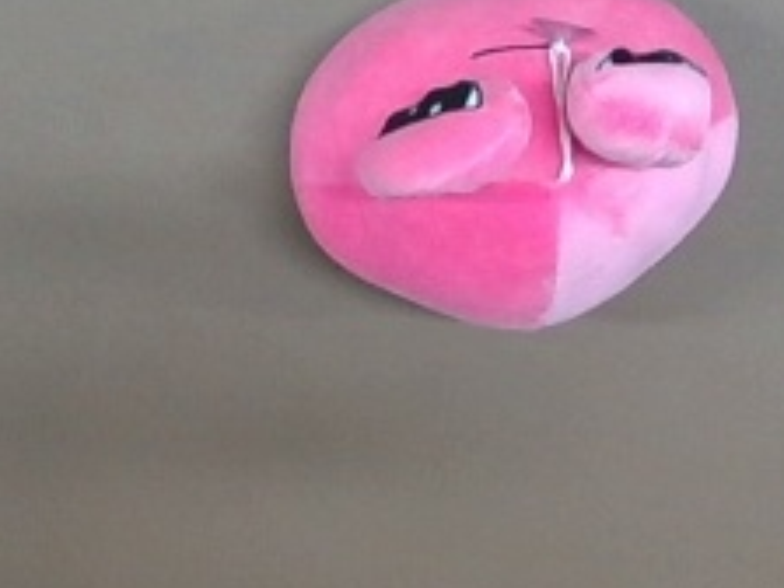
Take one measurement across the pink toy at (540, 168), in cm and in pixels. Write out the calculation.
Physical span ≈ 15.4 cm
Endpoints: (383, 11), (643, 270)
Apparent span = √((643 − 383)² + (270 − 11)²) = 367 px
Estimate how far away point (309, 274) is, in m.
0.682
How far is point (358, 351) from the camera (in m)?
0.691
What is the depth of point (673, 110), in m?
0.467
